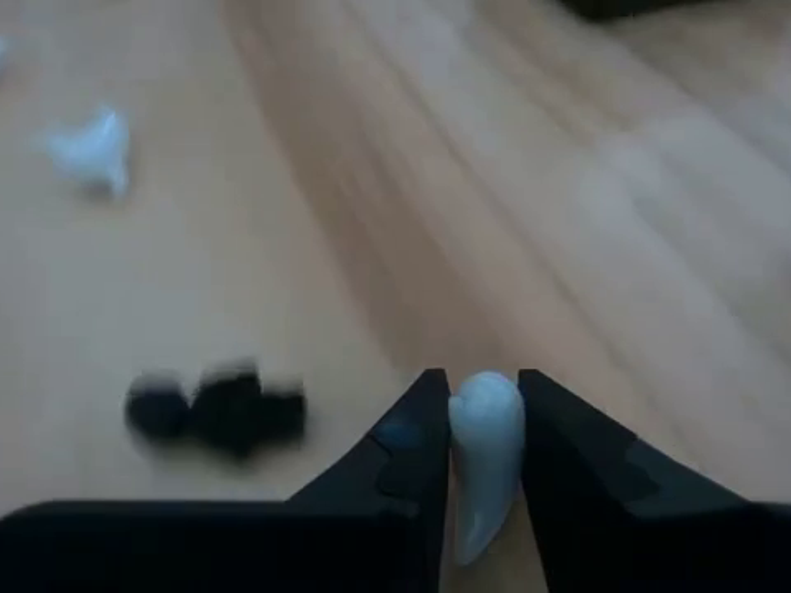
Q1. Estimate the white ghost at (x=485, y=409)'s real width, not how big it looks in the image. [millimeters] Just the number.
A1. 11

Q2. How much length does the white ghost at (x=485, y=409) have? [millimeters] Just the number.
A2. 31

